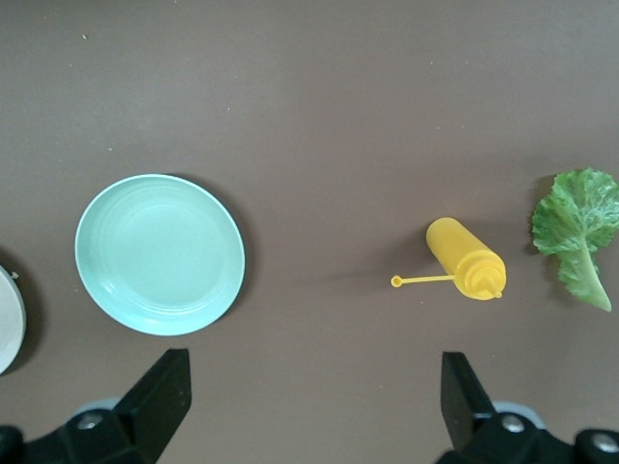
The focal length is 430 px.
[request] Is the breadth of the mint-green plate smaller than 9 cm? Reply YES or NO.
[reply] NO
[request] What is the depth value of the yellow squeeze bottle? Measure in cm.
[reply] 38.4
